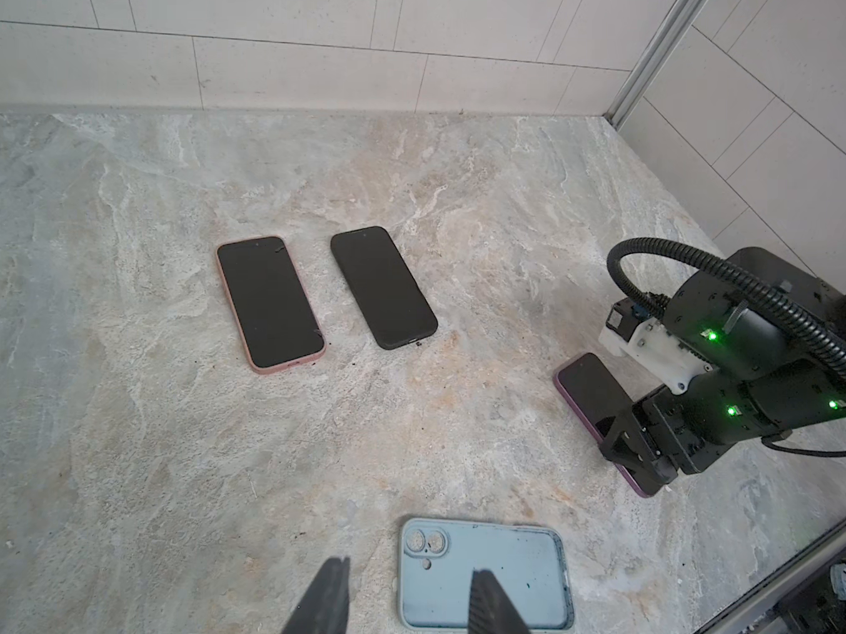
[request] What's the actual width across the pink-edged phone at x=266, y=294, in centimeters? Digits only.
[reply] 7.0
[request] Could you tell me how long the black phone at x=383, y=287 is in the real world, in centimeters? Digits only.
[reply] 14.9
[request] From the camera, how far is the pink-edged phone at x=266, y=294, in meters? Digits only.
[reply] 0.422
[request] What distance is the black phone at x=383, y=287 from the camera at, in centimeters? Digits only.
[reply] 46.8
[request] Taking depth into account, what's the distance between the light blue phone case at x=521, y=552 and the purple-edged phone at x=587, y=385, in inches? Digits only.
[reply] 7.6
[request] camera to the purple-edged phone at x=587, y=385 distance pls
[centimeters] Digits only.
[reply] 47.0
